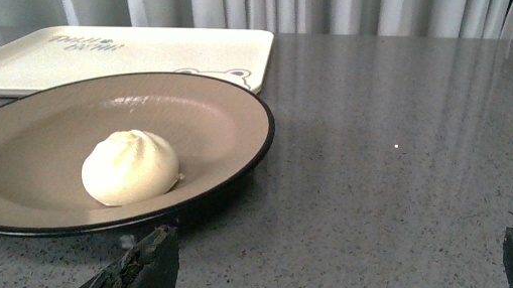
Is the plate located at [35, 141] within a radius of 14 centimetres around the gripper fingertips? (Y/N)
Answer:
N
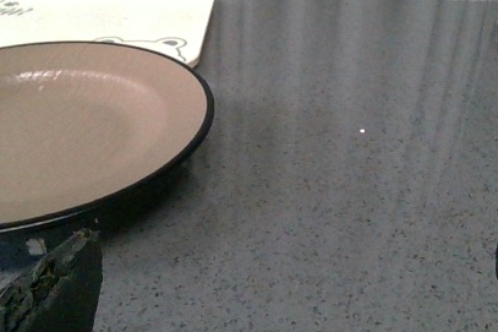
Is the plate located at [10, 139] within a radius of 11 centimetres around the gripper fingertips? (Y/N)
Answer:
N
